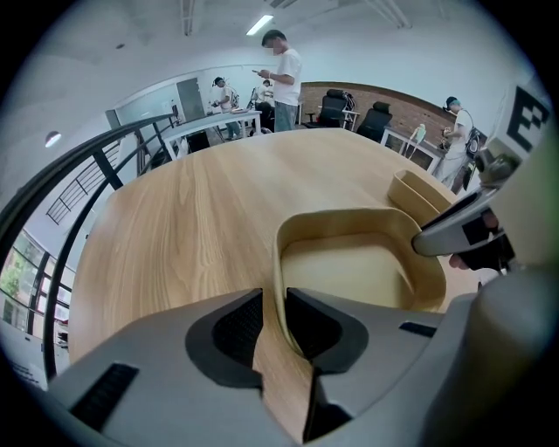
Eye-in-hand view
The spot at pixel (308, 203) and the spot at pixel (264, 303): which is further from the camera?
the spot at pixel (308, 203)
Which of the spot at pixel (204, 282) or the spot at pixel (232, 151) is the shorter distance from the camera?
the spot at pixel (204, 282)
Distance from the spot at pixel (233, 288) to the spot at pixel (213, 235) (cm)? Roughly is fine.
8 cm
Can you tell how much farther the camera is from the spot at pixel (213, 235) than from the spot at pixel (233, 288) (cm)? Roughly is fine.
4 cm
How far apart are the spot at pixel (264, 303) and the spot at pixel (232, 151) in real space, point to point (cm)? Roughly is fine.
41 cm
Report the depth value at the spot at pixel (194, 273). Report lengths in cm. Roughly is fine.
14 cm
